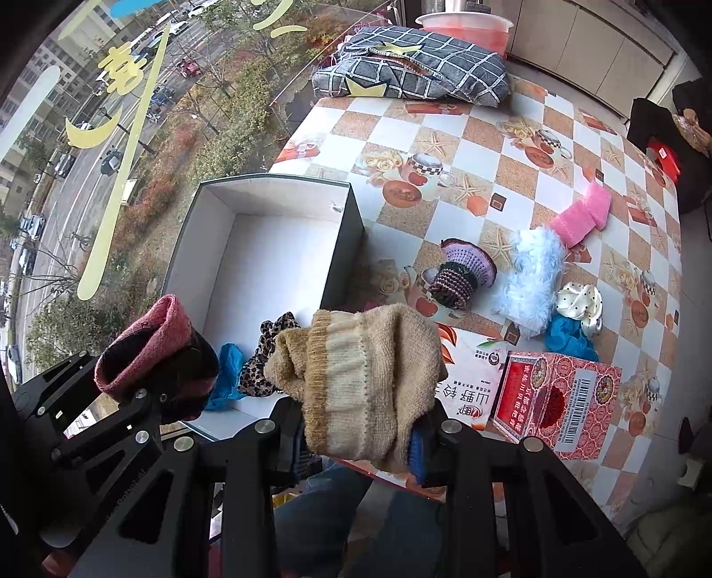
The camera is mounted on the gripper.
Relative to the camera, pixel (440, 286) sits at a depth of 0.27 m.
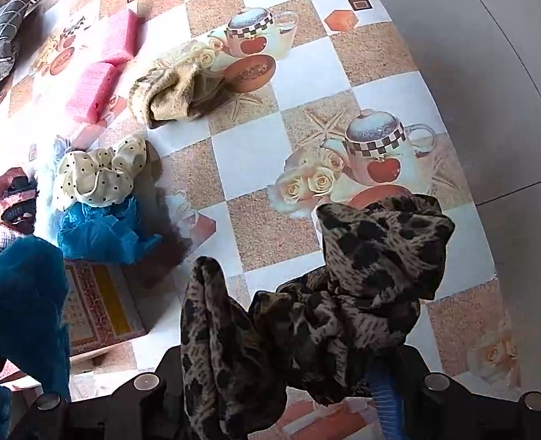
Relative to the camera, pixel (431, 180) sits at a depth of 0.25 m.
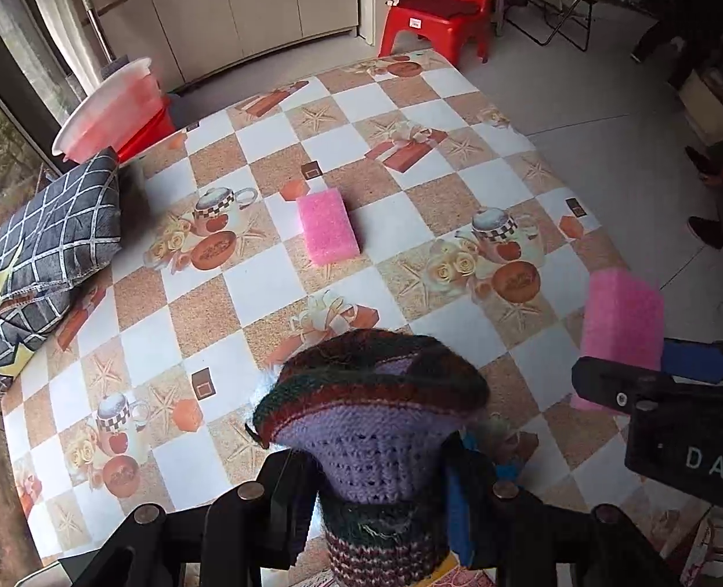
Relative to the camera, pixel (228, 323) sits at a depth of 0.31 m.
